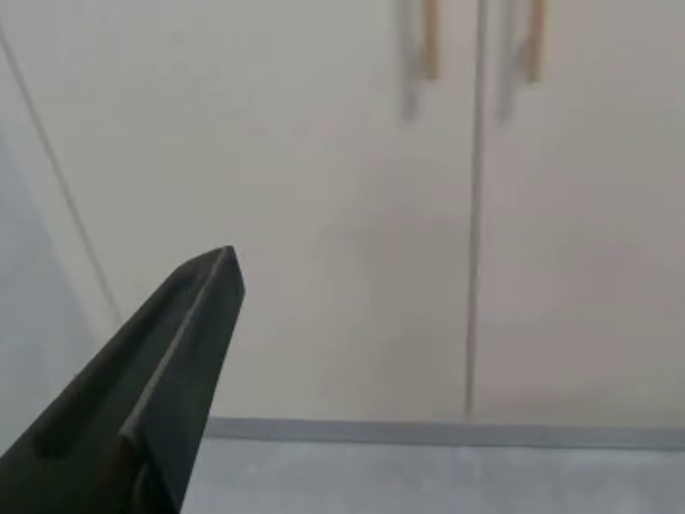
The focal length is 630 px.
Quick one: the double cabinet doors at pixel (478, 167) or the surface at (584, 378), which is farther out from the camera? -> The surface at (584, 378)
What's the distance from my viewpoint to the surface at (144, 114) (cm)? -> Around 58.4 cm
Please determine how far apart the surface at (584, 378) and the double cabinet doors at pixel (478, 167) are. (in cm) -> Around 30.3 cm
Along the viewing direction, how far away is the surface at (336, 162) (cm)? -> Around 58.2 cm
